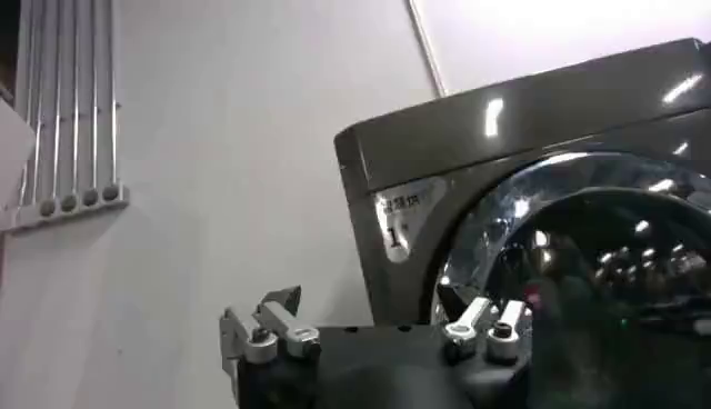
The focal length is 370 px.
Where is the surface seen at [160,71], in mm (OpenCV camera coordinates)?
(-948, -656, 1792)

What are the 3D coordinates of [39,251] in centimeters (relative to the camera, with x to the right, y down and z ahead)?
(-136.9, 20.4, 158.7)

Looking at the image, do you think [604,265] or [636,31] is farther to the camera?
[636,31]

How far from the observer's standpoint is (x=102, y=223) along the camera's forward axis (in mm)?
1588

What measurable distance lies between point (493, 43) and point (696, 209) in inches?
53.27

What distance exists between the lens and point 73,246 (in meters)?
1.574

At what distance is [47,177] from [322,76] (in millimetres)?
1351

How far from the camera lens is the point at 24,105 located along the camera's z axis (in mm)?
1821

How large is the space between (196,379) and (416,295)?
112.8 centimetres

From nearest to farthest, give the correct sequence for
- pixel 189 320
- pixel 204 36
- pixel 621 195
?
pixel 621 195
pixel 189 320
pixel 204 36

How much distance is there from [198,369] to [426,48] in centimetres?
163.1

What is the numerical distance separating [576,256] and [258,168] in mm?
1282

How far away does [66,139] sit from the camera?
1.724m

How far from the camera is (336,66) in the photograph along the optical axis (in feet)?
5.530

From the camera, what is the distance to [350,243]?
143.1 centimetres

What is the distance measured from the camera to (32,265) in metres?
1.571

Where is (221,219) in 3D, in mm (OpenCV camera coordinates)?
(-548, 60, 1526)

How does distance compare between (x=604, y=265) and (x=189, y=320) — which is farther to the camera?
(x=189, y=320)

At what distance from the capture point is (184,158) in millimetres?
1633

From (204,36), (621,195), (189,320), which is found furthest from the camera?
(204,36)

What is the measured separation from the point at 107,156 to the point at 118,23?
30.65 inches

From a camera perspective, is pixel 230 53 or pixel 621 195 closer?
pixel 621 195

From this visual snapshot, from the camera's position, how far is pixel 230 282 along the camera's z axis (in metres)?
1.443
